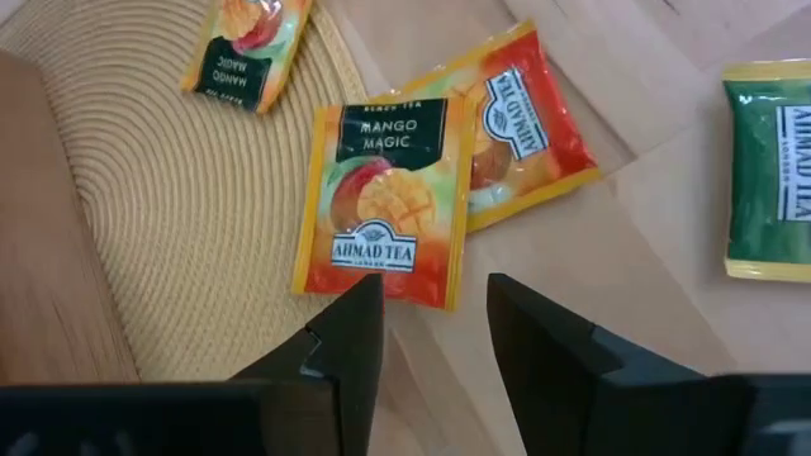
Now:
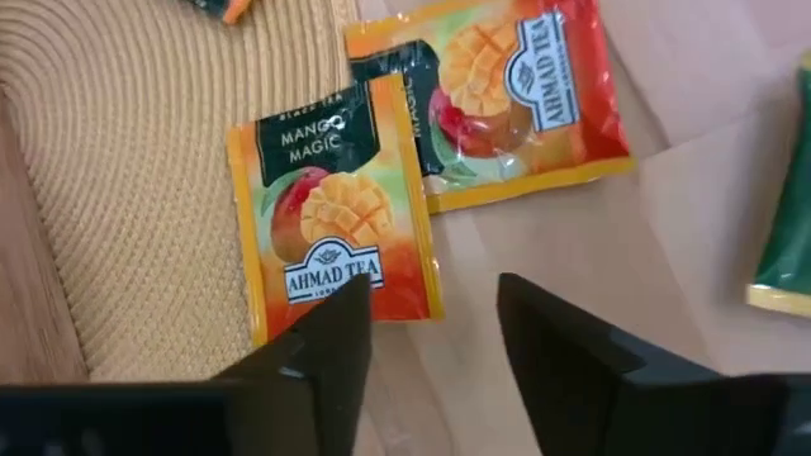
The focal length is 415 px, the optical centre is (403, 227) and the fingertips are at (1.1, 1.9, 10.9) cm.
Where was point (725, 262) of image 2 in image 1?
[703, 246]
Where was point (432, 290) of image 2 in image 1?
[451, 288]
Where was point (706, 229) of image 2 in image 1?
[680, 220]
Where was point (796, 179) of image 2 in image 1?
[741, 168]
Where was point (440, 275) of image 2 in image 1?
[460, 279]
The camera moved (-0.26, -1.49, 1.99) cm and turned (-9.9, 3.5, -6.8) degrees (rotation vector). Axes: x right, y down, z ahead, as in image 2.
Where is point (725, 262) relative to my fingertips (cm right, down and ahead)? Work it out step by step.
In image 1: (703, 246)
Lens distortion: small
With the camera's turn undone = (703, 246) rotated by (9.9, -3.5, 6.8) degrees = (666, 208)
Shift in x = 666 − 725 = -59 px
Pixels from centre = 666 − 403 = 263 px
Depth = (focal length × move right − pixels from centre × move ahead) / shift = (415 × (-0.26) − 263 × 1.99) / (-59) = (-107.9 − 523.37) / (-59) = -631.27 / (-59) = 10.7 cm
Right of the camera = (x − centre x) × depth / focal length = (725 − 403) × 10.7 / 415 = 8.3 cm
Down from the camera = (y − centre y) × depth / focal length = (262 − 227) × 10.7 / 415 = 0.9 cm
Offset = (right, down, depth) − fingertips = (8.3, 0.9, 10.7) − (1.1, 1.9, 10.9) = (7.2, -1.0, -0.2) cm
Between the fingers? no
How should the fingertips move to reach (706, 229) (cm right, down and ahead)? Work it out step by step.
In image 1: (680, 220)
Lens distortion: small
With the camera's turn undone = (680, 220) rotated by (9.9, -3.5, 6.8) degrees = (651, 180)
Shift in x = 651 − 706 = -55 px
Pixels from centre = 651 − 403 = 248 px
Depth = (focal length × move right − pixels from centre × move ahead) / shift = (415 × (-0.26) − 248 × 1.99) / (-55) = (-107.9 − 493.52) / (-55) = -601.42 / (-55) = 10.9 cm
Right of the camera = (x − centre x) × depth / focal length = (706 − 403) × 10.9 / 415 = 8.0 cm
Down from the camera = (y − centre y) × depth / focal length = (229 − 227) × 10.9 / 415 = 0.1 cm
Offset = (right, down, depth) − fingertips = (8.0, 0.1, 10.9) − (1.1, 1.9, 10.9) = (6.9, -1.8, 0.0) cm
Between the fingers? no
